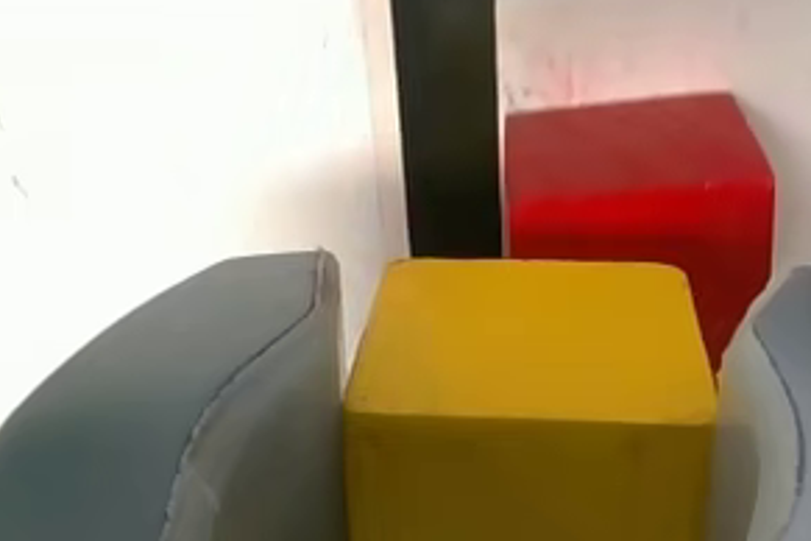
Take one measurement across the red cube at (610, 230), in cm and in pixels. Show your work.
Actual span ≈ 4.0 cm
Opposite edges: (508, 230), (773, 230)
Apparent span = 773 − 508 = 265 px
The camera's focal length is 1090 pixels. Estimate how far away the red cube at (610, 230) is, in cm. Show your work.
Depth = focal length × actual span / apparent span = 1090 × 4.0 / 265 = 16.5 cm
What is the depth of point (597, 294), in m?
0.138
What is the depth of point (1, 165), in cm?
21.6
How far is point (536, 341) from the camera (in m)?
0.129
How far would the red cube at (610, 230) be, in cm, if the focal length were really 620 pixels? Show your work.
Depth = focal length × actual span / apparent span = 620 × 4.0 / 265 = 9.4 cm
